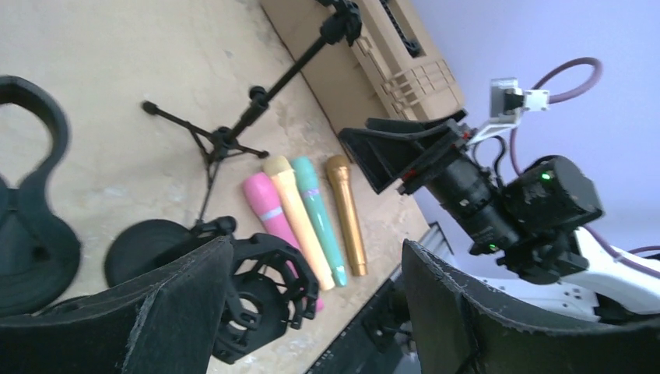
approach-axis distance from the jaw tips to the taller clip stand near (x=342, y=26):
231 millimeters
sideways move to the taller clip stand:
16 millimeters right
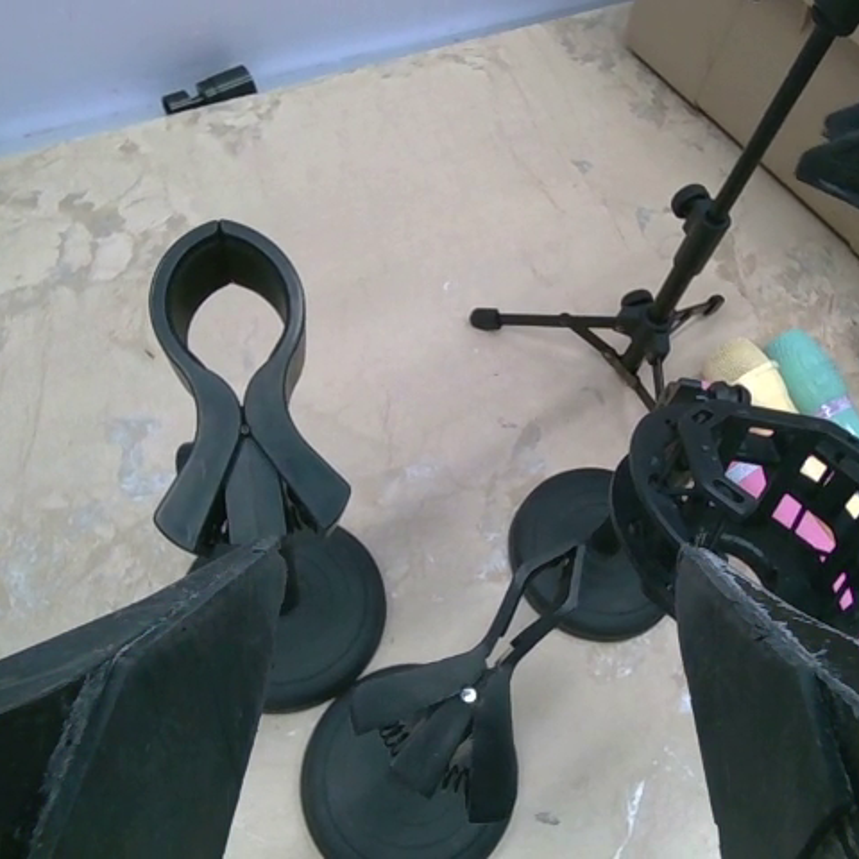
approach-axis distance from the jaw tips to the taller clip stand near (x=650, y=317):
301 millimeters
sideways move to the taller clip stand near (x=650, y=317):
91 millimeters right
